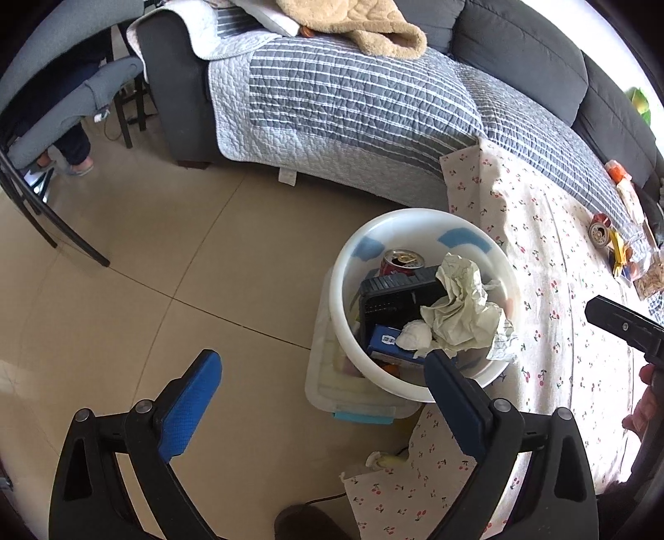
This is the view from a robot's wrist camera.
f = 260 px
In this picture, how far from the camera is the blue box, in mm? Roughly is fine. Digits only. 226
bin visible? yep
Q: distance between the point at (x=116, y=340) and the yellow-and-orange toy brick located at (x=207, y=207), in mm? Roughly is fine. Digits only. not in frame
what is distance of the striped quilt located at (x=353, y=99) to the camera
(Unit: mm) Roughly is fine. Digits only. 358
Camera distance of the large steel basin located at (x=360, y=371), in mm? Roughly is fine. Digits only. no large steel basin visible
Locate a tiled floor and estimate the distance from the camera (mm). (x=124, y=290), 470 mm
